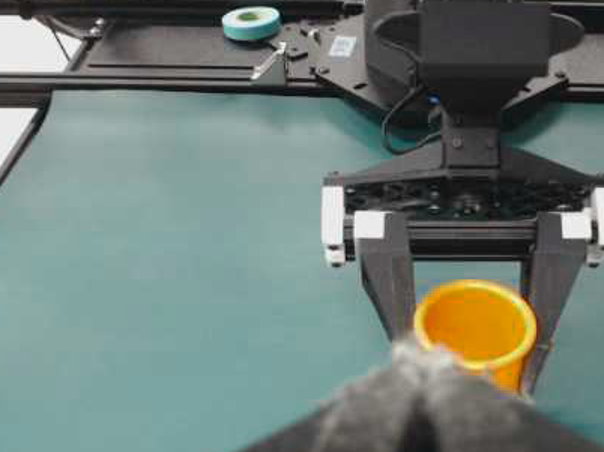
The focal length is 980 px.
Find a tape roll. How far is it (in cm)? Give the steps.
Position in the image: (248, 23)
Edges: (221, 24), (281, 24)
Apparent span = 281 - 221 = 60 px
Actual span ≈ 3.7 cm
Depth = focal length · actual span / apparent span = 980 · 3.7 / 60 = 60.4 cm
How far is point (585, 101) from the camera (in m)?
0.555
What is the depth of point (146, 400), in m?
0.373
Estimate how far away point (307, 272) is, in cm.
43.6
